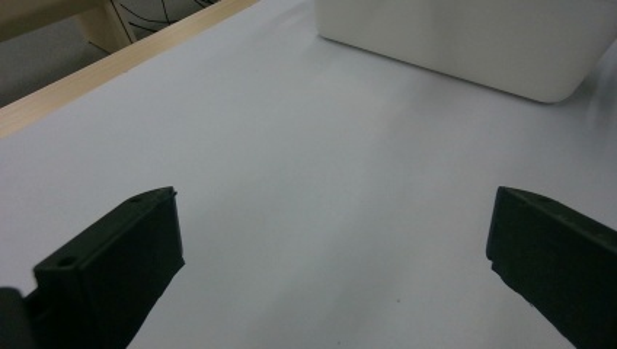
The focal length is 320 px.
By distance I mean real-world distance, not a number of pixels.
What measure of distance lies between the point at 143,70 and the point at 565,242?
0.394 metres

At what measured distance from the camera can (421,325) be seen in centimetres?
17.5

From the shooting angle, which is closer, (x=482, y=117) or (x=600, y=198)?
(x=600, y=198)

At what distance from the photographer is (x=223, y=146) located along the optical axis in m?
0.271

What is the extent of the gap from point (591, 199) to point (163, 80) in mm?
394

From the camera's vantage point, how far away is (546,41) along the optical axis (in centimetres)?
25.0

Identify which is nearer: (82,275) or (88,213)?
(82,275)

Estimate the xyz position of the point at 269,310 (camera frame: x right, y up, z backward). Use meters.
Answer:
(-0.022, -0.079, -0.182)

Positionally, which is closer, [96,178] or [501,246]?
[501,246]

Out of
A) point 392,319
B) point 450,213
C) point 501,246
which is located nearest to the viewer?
point 501,246

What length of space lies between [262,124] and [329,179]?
3.47 inches

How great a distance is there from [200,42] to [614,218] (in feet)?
1.416

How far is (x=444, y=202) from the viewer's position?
22.7cm

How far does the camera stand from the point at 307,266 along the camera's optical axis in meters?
0.199

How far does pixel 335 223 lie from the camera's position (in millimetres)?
219

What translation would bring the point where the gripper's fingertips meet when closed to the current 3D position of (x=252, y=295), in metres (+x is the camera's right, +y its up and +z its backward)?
(-0.043, -0.065, -0.074)

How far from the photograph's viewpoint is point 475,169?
24.6cm

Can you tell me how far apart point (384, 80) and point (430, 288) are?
0.709 ft

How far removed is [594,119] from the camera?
0.908 ft

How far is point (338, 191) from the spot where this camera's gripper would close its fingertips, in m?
0.124

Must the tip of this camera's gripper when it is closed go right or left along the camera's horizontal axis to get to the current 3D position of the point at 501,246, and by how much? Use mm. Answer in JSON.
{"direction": "right", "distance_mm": 43}

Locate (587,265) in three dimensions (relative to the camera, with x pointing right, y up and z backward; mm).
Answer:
(57, -18, -64)

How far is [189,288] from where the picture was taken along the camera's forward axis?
19.1cm

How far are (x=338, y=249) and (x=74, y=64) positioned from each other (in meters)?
1.956

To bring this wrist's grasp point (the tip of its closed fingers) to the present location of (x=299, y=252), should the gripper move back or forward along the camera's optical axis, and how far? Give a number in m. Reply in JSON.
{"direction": "forward", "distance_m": 0.092}

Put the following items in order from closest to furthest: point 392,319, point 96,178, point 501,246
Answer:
point 501,246
point 392,319
point 96,178

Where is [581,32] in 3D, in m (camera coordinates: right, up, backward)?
(0.203, 0.106, -0.234)
